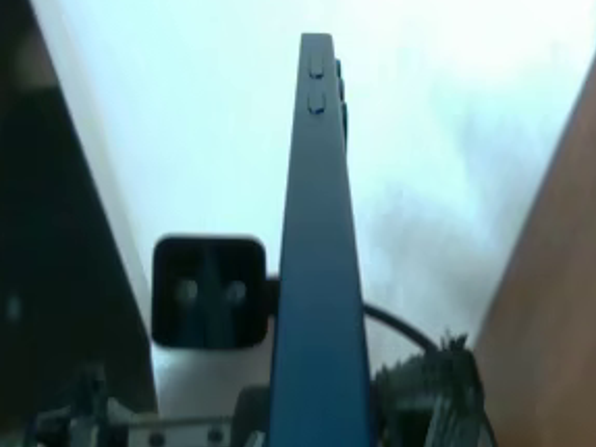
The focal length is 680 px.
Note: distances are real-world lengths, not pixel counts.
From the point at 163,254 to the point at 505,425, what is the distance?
60.9 cm

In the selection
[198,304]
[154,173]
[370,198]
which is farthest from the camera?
[370,198]

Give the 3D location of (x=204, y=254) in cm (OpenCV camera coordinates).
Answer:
(-3.5, 1.2, 25.5)

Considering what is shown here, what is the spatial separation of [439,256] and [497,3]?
0.300 metres

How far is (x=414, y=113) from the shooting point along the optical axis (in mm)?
526

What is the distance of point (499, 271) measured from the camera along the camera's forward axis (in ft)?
2.366

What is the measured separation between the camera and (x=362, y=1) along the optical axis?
0.444 metres

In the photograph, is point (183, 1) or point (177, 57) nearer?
point (183, 1)

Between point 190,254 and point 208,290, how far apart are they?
0.59 inches

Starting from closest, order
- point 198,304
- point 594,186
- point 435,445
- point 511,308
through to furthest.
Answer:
point 435,445 < point 198,304 < point 594,186 < point 511,308

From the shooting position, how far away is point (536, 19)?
18.31 inches

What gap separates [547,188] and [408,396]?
1.426 feet

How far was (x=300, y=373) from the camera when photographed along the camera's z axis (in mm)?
75

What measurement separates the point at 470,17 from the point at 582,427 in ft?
1.159

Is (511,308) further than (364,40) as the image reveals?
Yes

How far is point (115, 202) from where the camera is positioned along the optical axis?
0.584 metres

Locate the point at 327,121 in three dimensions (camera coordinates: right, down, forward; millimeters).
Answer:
(6, -19, 125)

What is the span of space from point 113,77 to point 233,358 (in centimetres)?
29.1

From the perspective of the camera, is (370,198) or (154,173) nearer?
(154,173)

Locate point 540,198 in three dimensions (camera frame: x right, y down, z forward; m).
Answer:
(0.223, -0.023, 0.607)

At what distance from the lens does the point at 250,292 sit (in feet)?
0.844

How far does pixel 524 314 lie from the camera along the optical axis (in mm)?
668

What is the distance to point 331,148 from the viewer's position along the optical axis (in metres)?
0.117
